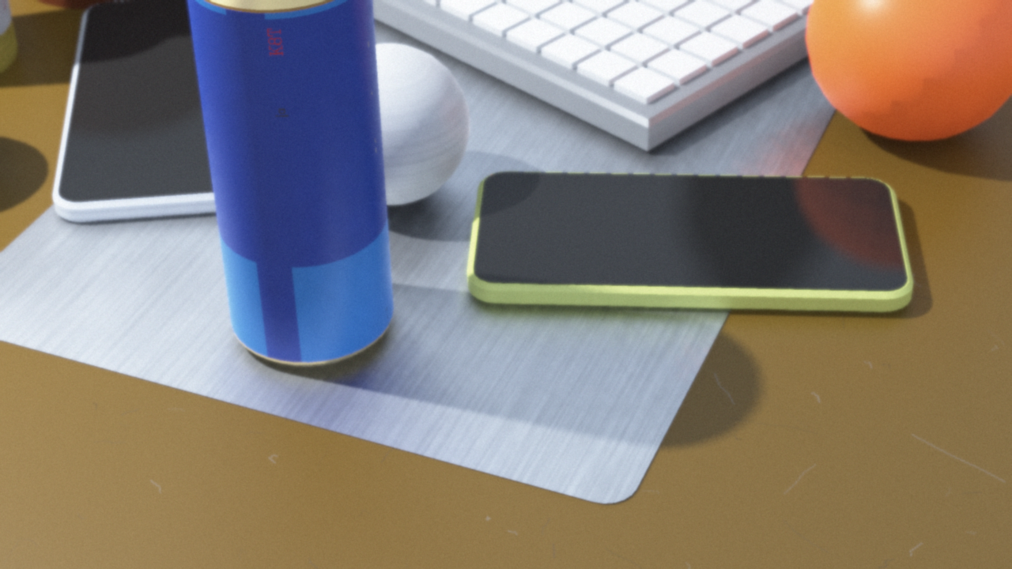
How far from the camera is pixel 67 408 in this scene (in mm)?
571

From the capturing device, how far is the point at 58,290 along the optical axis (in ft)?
2.034

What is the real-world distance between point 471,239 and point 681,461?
0.408 feet

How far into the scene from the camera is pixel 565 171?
674 millimetres

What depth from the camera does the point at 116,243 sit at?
641mm

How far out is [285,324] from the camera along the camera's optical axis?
22.44 inches

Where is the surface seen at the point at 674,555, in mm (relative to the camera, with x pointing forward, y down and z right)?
(515, 76, 47)

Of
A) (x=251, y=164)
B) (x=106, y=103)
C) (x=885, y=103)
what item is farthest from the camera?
(x=106, y=103)

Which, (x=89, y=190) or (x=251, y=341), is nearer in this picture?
(x=251, y=341)

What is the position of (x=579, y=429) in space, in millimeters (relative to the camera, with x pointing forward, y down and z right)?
(558, 44, 22)

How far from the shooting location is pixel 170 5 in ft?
2.512

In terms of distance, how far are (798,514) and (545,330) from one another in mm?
112

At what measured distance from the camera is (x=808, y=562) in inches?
20.17

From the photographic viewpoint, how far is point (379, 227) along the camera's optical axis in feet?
1.864

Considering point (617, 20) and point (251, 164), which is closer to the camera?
point (251, 164)

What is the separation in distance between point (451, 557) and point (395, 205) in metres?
0.178

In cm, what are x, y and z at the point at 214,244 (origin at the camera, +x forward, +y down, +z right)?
(64.0, -1.4, -10.2)

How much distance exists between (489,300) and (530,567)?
0.121m

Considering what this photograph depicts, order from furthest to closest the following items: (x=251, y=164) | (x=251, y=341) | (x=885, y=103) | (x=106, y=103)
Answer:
(x=106, y=103)
(x=885, y=103)
(x=251, y=341)
(x=251, y=164)

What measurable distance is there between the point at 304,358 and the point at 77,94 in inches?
7.56

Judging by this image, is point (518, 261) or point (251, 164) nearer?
point (251, 164)

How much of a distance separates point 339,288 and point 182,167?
0.127m

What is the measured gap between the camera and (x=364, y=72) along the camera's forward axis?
533 mm
